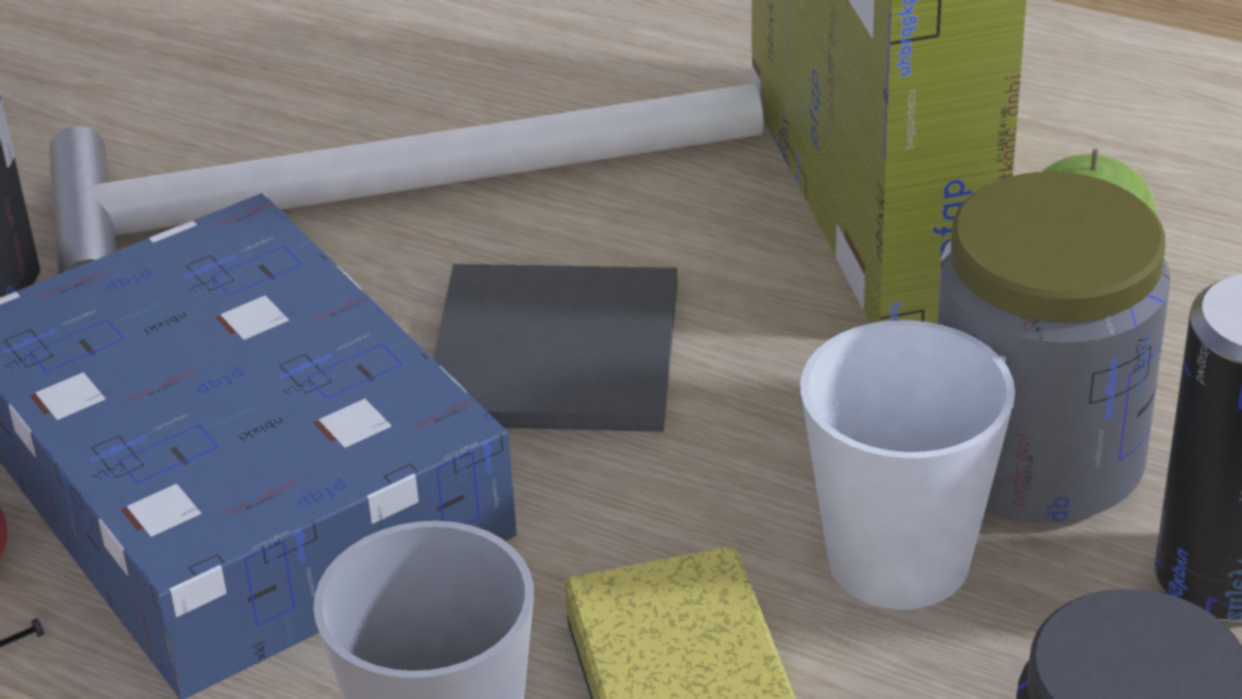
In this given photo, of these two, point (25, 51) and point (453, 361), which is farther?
point (25, 51)

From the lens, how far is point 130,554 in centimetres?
92.0

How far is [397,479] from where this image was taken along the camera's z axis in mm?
948

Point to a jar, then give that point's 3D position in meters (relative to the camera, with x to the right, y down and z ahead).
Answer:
[1062, 333], at (0.166, -0.006, 0.932)

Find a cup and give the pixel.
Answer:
(899, 499)

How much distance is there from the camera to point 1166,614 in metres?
0.825

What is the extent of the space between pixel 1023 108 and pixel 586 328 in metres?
0.277

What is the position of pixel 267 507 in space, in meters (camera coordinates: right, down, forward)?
(-0.134, 0.060, 0.938)

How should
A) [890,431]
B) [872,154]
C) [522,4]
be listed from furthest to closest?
[522,4], [872,154], [890,431]

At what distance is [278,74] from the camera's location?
1.276 metres

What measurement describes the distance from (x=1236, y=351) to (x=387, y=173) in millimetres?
453

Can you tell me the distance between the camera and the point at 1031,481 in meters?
0.977

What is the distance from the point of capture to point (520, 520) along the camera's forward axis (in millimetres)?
1010

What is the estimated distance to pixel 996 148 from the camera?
104.0 cm

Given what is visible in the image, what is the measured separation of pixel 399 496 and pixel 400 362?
0.239 feet

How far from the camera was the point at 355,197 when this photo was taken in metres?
1.182

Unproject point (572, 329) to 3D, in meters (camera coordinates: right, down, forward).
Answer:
(-0.021, -0.009, 1.090)

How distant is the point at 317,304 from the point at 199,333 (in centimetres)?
5.0

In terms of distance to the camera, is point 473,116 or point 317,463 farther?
point 473,116
